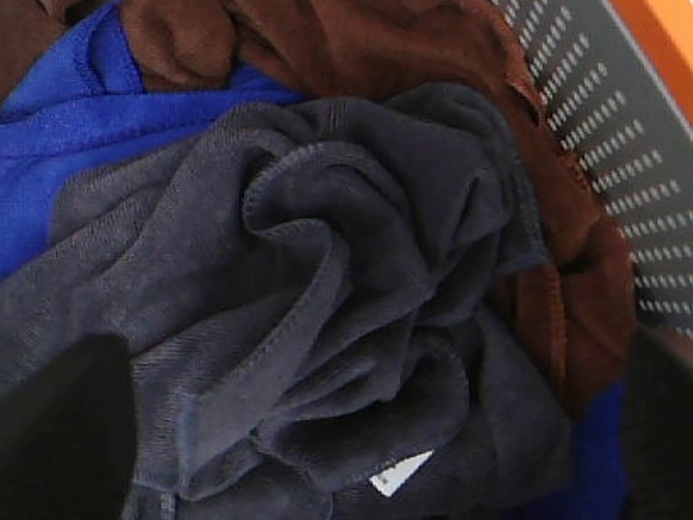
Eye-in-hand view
Q1. What's the length of the vector from the grey perforated basket at [548, 24] to the surface at [312, 165]? Use mm.
A1. 92

Q2. Report the depth value at the dark charcoal-grey towel at [329, 293]. Use mm.
A2. 266

Q3. How far off is the surface at [373, 300] from whoever took this picture? Use mm.
A3. 285

Q4. Calculate the distance from the surface at [373, 300] to the dark charcoal-grey towel at [329, 293]. Use mm.
A4. 24

Q5. Between the grey perforated basket at [548, 24] and the surface at [129, 61], which is at greater depth?
A5. surface at [129, 61]

